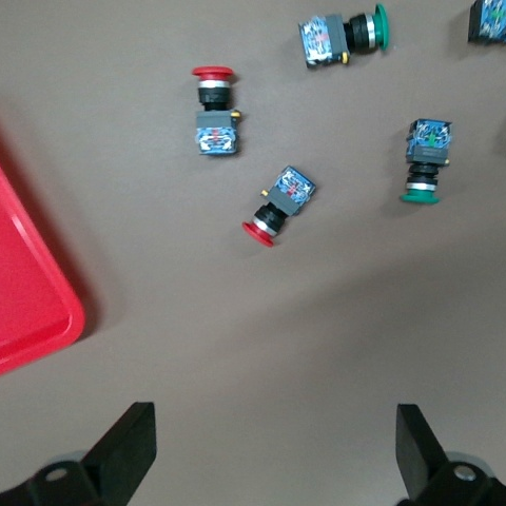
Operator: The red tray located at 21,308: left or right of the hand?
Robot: With the gripper as reference, the red tray located at 21,308 sits to the left.
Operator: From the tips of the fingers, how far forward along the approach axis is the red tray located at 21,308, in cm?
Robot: Measured along the approach axis, the fingertips are short of the red tray located at 21,308 by 27.2 cm.
